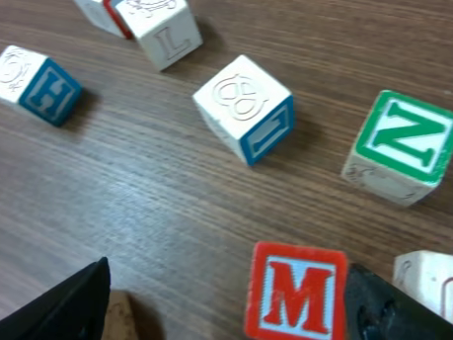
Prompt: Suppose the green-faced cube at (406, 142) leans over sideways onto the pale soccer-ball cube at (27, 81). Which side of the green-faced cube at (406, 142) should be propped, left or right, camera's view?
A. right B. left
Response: B. left

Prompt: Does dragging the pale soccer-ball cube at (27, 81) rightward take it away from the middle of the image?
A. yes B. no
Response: B. no

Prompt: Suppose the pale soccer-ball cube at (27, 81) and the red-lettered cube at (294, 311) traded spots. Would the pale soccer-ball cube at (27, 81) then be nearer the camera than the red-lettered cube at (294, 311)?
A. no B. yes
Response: B. yes

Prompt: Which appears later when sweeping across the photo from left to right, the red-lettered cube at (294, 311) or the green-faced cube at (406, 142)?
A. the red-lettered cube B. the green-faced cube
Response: B. the green-faced cube

